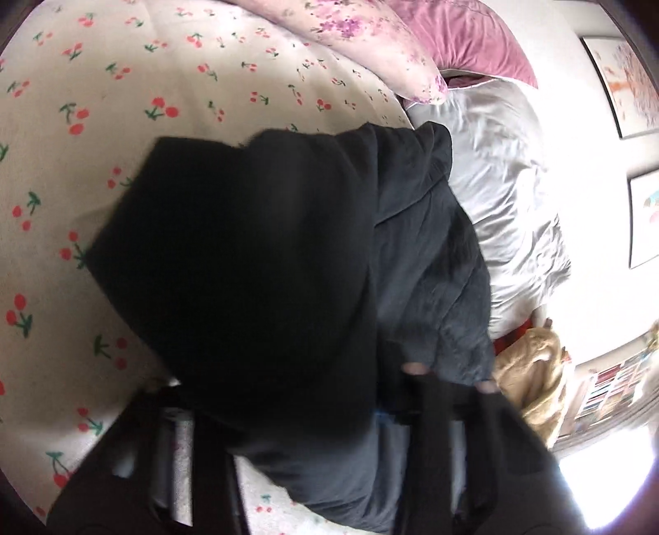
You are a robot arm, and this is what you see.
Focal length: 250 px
The depth of the point at x=504, y=183 exceeds that of the floral quilt located at x=350, y=45 by 29.5 cm.
The point at x=482, y=109 sits 47.6 cm from the camera.
Measured from the camera, the point at x=330, y=109 is 18.2 cm away.
Measured from the camera, the point at x=518, y=273 is 56.4 cm away.
